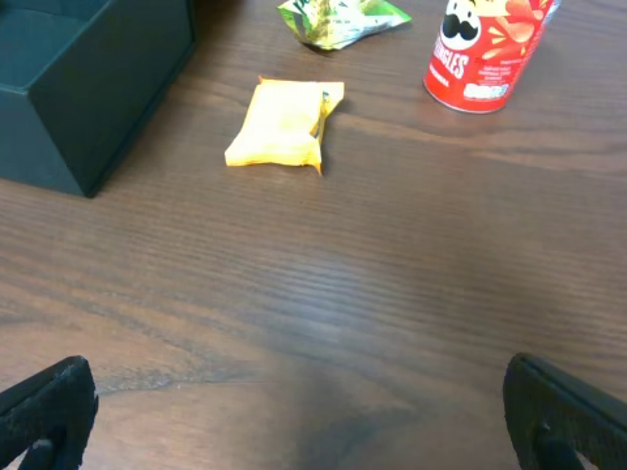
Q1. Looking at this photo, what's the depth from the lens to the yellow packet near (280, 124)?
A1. Estimated at 0.27 m.

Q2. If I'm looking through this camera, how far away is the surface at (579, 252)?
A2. The camera is 0.26 m from the surface at (579, 252).

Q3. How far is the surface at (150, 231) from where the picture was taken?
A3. It's about 0.24 m away.

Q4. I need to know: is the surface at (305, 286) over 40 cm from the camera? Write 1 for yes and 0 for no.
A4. 0

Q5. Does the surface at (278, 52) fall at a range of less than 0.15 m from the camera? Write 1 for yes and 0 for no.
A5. 0

